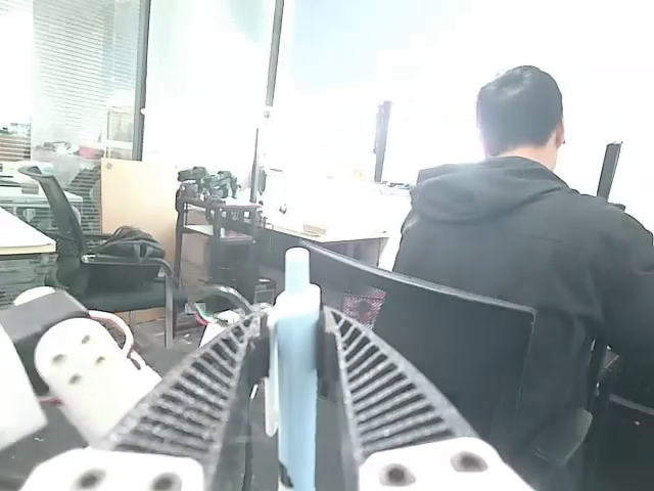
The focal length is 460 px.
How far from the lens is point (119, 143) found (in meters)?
2.819

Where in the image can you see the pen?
[296, 276]

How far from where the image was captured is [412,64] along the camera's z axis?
2.665 metres

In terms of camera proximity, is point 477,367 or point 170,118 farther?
point 170,118

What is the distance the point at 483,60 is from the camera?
2396 millimetres

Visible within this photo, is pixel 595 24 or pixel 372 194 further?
pixel 372 194

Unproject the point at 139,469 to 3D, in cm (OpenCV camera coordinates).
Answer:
(-2.8, 3.6, 7.3)

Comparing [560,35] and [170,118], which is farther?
[170,118]

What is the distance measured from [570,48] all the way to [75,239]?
7.431ft

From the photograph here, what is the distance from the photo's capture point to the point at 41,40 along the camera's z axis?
2.532 metres

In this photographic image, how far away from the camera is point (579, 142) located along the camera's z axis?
6.831 feet

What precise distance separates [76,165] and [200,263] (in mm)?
964

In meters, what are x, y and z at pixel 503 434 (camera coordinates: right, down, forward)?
(0.273, 0.292, 0.700)

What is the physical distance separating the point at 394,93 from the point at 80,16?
6.057 feet

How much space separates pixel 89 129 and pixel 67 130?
0.371 ft

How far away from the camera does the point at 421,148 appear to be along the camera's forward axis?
2.638 meters

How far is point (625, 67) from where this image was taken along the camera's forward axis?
1956 mm

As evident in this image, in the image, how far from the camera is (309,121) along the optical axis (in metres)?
3.151
